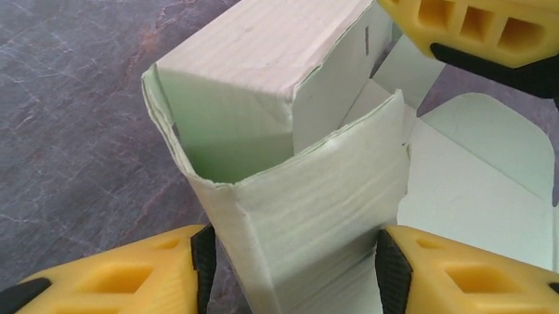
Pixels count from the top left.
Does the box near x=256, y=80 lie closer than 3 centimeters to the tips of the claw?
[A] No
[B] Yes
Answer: A
